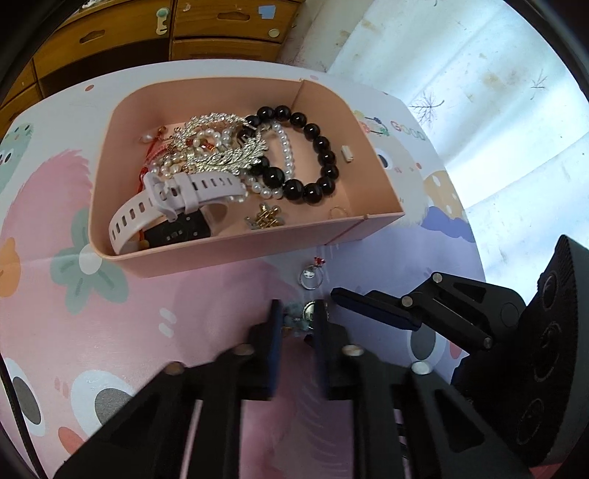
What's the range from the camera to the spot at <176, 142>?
It's about 12.9 centimetres away.
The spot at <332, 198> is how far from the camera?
Maybe 17.5 centimetres.
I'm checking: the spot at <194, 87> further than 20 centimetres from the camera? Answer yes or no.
no
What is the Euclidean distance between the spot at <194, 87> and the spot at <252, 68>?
Estimated: 13.2 centimetres.
